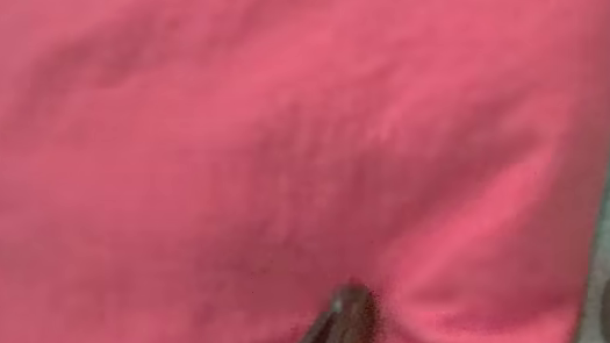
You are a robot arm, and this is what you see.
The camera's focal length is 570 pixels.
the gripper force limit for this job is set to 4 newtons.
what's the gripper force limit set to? 4 newtons
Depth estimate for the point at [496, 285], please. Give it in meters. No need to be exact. 0.09m
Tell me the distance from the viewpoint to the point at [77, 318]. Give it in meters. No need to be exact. 0.12m
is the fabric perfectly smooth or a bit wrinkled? a bit wrinkled
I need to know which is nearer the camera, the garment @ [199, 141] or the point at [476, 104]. the point at [476, 104]
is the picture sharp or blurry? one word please blurry
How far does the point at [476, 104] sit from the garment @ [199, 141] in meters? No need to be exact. 0.05m
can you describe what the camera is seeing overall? a pinkish-red piece of cloth fills nearly the whole view, with soft folds and shadows across it. a dark brown tip pokes in at the bottom, and there's a thin strip of greyish background along the right edge.
